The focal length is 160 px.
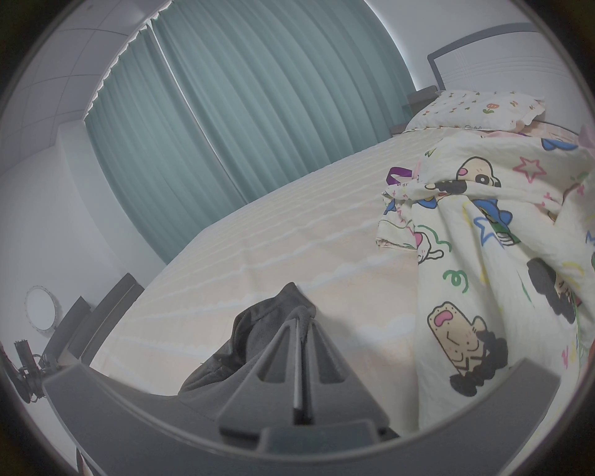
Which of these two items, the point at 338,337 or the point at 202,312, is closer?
the point at 338,337

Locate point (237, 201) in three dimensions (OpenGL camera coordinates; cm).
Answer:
(-56.7, 34.5, -145.5)

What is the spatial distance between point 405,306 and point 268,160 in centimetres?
137.3

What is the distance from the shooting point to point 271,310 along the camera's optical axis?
6.09 inches

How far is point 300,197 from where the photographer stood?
530 millimetres

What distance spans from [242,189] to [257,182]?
158 mm

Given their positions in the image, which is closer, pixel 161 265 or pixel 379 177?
pixel 379 177

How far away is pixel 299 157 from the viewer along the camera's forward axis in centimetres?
122.5

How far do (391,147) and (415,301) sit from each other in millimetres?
728

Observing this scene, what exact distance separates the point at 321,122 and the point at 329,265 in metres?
1.29

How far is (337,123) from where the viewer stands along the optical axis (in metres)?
1.07

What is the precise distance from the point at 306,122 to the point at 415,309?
1360 mm

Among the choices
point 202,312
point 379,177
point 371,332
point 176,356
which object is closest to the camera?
point 371,332

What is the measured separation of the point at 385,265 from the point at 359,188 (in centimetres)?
25.1

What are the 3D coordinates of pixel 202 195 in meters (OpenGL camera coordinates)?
(-0.954, 0.431, -1.448)

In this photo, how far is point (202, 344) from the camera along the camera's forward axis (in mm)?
170

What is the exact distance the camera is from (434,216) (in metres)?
0.11

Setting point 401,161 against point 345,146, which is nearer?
point 401,161

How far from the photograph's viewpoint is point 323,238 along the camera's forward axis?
0.812 ft

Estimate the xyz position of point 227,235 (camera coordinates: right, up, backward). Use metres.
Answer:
(-0.273, 0.008, -0.598)

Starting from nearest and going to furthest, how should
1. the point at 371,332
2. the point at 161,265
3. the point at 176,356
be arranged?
the point at 371,332, the point at 176,356, the point at 161,265

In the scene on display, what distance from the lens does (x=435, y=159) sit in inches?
4.23

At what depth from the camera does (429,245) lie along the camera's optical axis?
0.11 metres
